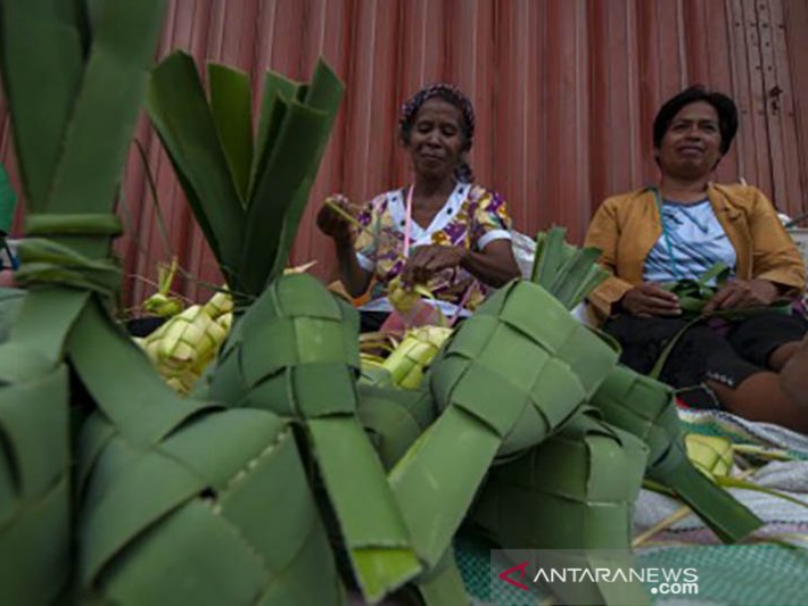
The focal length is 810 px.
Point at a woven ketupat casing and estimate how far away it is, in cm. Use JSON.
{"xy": [324, 401], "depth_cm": 50.2}
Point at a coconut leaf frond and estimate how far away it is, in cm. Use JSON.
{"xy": [244, 166], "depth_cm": 61.6}
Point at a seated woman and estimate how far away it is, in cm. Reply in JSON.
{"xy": [427, 218], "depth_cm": 231.2}
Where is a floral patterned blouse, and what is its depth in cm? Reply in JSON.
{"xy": [445, 229], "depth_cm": 226.1}
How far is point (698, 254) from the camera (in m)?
2.195
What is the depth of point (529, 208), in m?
2.508
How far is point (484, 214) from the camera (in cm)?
223.8
